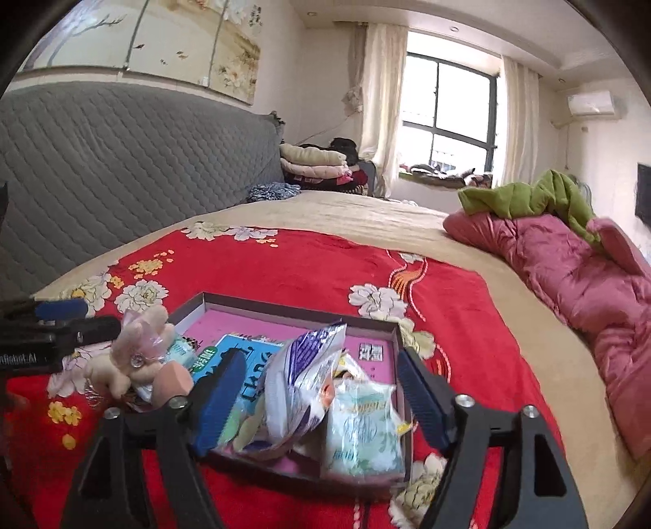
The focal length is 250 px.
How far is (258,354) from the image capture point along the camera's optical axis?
0.294 metres

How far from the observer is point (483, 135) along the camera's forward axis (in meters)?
2.542

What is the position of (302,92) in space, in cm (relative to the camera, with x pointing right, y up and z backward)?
(-23.5, 223.8, -226.1)

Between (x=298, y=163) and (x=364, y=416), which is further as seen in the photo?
(x=298, y=163)

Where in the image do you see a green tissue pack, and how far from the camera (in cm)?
(362, 440), 14.2 cm

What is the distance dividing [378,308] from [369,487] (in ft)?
0.991

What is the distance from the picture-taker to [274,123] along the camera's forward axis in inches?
62.42

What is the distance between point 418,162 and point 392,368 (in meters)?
3.408

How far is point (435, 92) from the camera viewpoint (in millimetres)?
2463

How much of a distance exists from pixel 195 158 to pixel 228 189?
276 millimetres

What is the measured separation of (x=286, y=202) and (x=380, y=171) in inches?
64.28

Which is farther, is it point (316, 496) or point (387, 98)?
point (387, 98)

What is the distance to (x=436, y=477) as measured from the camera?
0.142m

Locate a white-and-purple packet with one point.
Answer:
(301, 387)

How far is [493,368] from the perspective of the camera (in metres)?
0.277

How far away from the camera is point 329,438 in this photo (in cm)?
14.2

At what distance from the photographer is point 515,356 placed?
0.292 meters

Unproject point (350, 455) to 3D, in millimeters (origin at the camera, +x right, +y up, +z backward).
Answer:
(18, -110, -133)
